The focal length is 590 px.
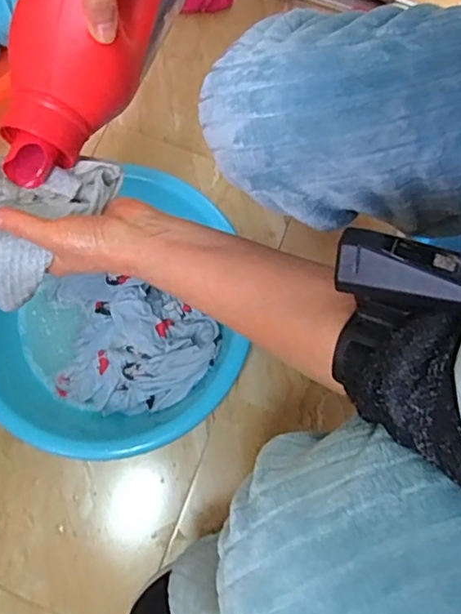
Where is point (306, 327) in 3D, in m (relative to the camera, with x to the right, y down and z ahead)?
(0.043, 0.010, 0.352)

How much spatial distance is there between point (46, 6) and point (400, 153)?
249 millimetres

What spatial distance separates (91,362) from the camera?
29.90 inches

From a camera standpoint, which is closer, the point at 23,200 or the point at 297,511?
the point at 297,511

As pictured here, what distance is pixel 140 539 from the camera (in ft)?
2.447

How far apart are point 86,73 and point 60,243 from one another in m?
0.121

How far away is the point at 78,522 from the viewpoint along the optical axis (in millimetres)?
745

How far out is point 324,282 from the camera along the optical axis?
0.366m

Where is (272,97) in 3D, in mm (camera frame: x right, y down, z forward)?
(24, -122, 331)

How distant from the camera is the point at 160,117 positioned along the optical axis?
2.803 feet

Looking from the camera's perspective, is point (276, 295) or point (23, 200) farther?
point (23, 200)

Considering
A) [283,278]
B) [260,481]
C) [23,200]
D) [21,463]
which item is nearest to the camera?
[260,481]

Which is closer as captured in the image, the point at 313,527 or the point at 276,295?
the point at 313,527

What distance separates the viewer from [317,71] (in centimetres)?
32.8

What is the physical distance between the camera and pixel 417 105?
0.346 m

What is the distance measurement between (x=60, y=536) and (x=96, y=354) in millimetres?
216

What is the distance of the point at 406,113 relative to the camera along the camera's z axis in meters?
0.345

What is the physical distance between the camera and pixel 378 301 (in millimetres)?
332

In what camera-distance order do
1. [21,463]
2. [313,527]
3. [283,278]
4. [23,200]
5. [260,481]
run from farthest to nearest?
[21,463] → [23,200] → [283,278] → [260,481] → [313,527]

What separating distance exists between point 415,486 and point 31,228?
0.289 metres

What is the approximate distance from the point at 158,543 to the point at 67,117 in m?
0.535

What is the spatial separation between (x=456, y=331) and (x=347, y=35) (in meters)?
0.179

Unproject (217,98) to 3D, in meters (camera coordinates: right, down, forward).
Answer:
(-0.009, -0.130, 0.352)
